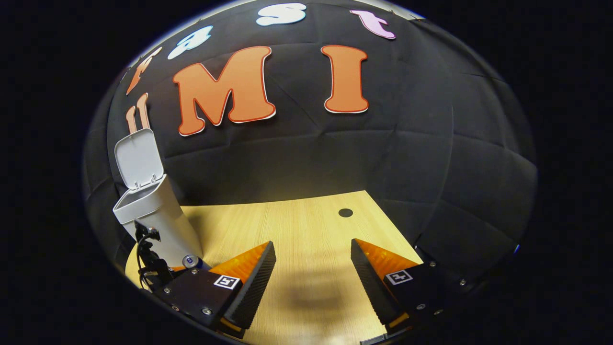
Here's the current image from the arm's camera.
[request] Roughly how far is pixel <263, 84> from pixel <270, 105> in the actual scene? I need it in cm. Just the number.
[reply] 8.0
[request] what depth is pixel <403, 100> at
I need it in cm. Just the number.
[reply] 42.3
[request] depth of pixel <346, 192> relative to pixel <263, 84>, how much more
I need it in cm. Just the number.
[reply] 27.7
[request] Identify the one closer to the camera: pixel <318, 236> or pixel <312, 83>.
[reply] pixel <312, 83>
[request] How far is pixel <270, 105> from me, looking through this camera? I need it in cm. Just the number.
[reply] 40.3
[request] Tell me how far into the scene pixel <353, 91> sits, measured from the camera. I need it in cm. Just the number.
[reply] 40.3
